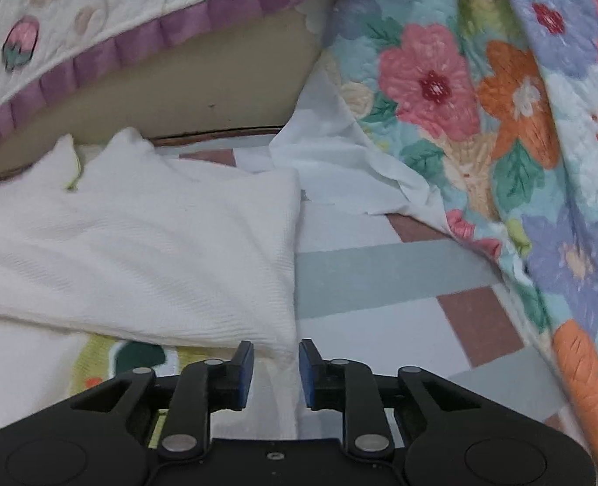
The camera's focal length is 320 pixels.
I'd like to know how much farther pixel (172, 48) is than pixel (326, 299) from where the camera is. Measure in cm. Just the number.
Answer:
10.1
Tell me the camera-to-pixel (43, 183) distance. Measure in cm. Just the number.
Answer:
30.6
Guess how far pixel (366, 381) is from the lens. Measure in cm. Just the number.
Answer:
8.2
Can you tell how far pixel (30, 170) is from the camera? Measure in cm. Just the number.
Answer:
32.5
